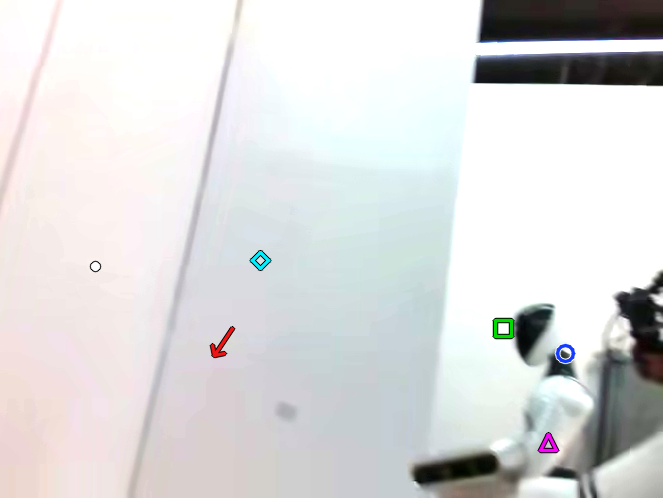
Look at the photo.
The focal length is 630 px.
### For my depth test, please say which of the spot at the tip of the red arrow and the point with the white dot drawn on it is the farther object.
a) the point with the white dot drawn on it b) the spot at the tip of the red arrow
b)

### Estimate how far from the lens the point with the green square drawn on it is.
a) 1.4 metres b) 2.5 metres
b)

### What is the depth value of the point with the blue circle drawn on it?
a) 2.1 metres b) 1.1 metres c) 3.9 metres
a)

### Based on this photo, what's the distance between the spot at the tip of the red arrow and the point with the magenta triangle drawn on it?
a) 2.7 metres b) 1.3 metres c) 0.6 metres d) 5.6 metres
b)

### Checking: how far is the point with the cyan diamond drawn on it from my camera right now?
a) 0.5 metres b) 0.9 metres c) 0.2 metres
b)

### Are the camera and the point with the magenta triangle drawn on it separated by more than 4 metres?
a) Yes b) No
b)

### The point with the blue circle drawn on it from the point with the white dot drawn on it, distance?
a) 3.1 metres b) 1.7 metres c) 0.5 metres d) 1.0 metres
b)

